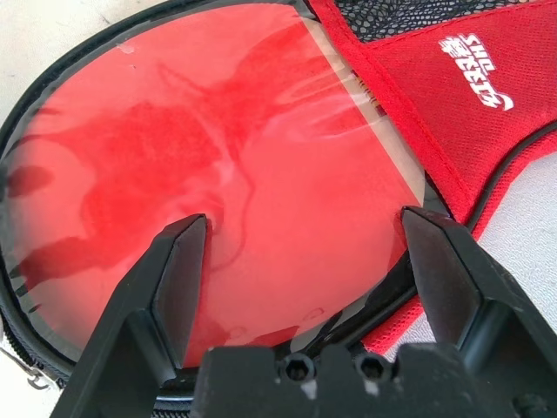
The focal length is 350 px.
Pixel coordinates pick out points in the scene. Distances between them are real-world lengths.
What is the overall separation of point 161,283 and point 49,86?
0.141 m

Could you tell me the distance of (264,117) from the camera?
0.492 ft

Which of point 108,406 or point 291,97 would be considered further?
point 291,97

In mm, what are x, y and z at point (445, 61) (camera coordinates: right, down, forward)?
(74, -67, 153)

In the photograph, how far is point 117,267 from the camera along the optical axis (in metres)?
0.129

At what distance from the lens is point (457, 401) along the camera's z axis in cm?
5.3

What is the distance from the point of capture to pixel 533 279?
12.7 cm

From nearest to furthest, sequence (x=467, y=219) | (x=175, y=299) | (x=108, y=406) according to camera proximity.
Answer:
(x=108, y=406), (x=175, y=299), (x=467, y=219)

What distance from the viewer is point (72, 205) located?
0.143 metres

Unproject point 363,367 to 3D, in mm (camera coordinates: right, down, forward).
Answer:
(15, 28, 61)

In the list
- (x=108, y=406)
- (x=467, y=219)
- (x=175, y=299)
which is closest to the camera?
(x=108, y=406)

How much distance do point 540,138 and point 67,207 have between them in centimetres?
19.6

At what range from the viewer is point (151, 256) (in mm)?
92

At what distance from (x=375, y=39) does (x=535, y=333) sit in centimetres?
14.2

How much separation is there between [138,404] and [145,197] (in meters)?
0.086

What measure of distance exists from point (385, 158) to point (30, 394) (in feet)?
0.507

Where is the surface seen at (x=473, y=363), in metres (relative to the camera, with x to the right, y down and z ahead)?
(0.046, 0.036, 0.080)

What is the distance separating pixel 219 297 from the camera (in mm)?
123

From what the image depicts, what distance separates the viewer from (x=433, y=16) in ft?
0.542

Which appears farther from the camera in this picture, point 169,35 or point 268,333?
point 169,35

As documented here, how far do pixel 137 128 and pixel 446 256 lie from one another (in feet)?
0.437

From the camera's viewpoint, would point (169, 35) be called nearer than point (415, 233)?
No

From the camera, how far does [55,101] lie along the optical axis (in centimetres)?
16.2
